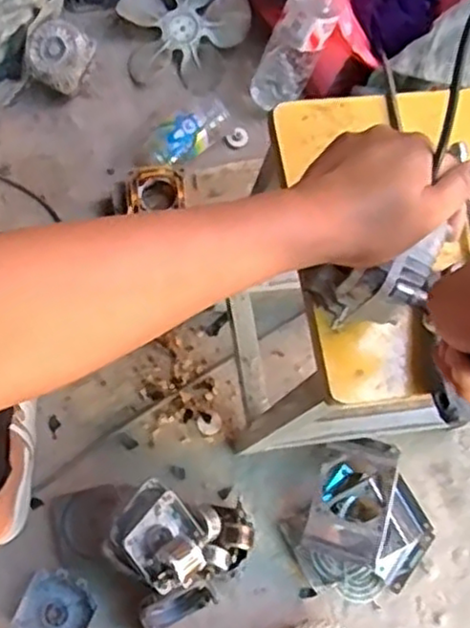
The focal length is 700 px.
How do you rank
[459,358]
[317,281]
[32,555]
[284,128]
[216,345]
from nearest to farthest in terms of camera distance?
[459,358], [317,281], [284,128], [32,555], [216,345]

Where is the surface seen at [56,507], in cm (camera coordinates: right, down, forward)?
(-21.7, 23.6, 83.8)

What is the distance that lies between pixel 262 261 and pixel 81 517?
1.873 feet

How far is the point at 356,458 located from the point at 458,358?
59.4 cm

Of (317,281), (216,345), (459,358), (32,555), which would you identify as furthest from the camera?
(216,345)

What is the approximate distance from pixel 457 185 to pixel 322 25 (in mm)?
571

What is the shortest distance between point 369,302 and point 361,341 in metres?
0.059

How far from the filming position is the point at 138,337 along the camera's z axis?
343mm

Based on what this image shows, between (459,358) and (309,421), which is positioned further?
(309,421)

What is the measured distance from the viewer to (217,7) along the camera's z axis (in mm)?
1008

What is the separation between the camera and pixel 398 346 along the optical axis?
49.4cm

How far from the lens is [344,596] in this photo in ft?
2.829

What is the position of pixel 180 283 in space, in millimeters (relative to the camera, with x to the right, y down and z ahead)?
(-27, -15, 338)

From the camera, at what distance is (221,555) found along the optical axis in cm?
82.4

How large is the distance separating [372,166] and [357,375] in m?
0.151

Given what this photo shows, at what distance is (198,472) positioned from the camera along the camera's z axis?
884 millimetres

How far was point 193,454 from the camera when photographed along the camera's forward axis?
35.02 inches

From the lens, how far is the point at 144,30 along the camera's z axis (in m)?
1.058

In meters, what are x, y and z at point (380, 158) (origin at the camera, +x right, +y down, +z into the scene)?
(0.081, -0.087, 0.405)

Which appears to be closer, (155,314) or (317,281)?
(155,314)

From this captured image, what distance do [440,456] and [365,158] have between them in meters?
0.623

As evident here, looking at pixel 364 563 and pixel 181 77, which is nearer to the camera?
pixel 364 563

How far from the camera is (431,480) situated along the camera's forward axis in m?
0.919
